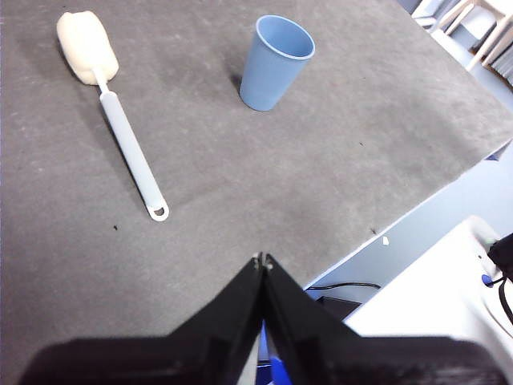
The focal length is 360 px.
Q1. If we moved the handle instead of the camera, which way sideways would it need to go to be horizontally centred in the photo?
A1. right

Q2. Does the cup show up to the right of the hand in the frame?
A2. yes

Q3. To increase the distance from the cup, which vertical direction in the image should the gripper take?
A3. down

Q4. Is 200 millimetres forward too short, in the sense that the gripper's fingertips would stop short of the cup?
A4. yes

